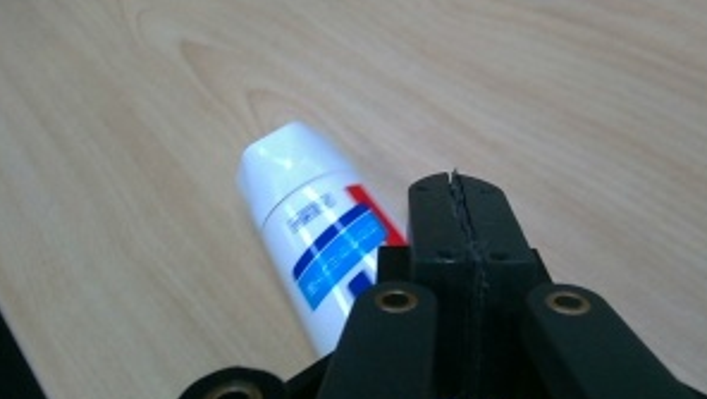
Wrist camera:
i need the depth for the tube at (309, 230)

0.164 m.

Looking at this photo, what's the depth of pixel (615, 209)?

0.175 m.

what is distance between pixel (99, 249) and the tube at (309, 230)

0.108 m.

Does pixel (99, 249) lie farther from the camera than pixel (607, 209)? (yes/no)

Yes.

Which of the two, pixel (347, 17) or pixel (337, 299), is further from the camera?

Pixel (347, 17).

